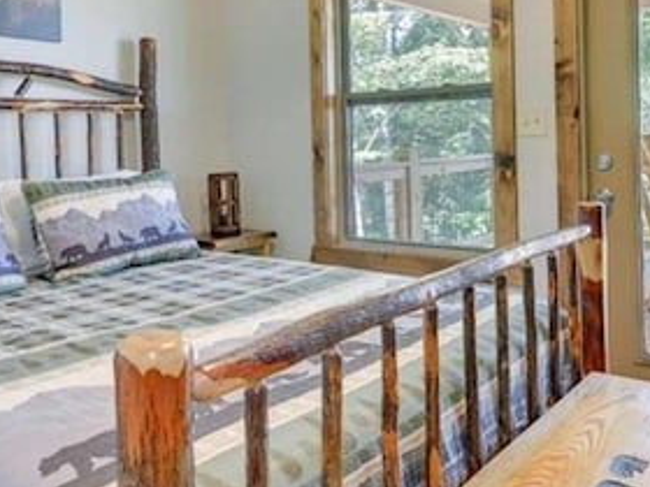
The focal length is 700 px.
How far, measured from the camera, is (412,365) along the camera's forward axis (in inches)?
59.4

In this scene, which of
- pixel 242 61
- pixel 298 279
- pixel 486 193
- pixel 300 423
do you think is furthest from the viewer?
pixel 242 61

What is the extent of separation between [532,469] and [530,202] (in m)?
1.54

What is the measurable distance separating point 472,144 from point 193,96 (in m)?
1.54

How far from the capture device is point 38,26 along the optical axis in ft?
9.74

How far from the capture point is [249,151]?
3734mm

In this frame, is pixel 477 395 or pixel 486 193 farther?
pixel 486 193

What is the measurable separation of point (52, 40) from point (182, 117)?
0.77m

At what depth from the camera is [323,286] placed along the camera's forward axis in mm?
2292

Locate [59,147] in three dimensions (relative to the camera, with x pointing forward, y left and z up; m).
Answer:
(3.09, 1.15, 0.43)

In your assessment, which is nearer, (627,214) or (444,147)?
(627,214)

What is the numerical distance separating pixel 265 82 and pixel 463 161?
1.19 meters

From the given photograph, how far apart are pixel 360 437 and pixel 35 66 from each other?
2.40 m

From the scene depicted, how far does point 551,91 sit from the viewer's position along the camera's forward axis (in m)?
2.58

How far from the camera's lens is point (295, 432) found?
1.23m

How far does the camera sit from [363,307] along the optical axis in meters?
1.12

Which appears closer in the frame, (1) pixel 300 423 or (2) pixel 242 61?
(1) pixel 300 423

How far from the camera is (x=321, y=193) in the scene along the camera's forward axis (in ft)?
11.2

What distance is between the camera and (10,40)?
291cm

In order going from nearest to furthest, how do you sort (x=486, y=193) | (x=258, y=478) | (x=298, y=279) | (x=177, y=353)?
(x=177, y=353) < (x=258, y=478) < (x=298, y=279) < (x=486, y=193)

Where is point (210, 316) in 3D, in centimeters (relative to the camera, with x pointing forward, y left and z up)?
(199, 31, -19)

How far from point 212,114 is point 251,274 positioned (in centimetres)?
151

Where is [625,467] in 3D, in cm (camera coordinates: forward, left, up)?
(136, -57, -42)
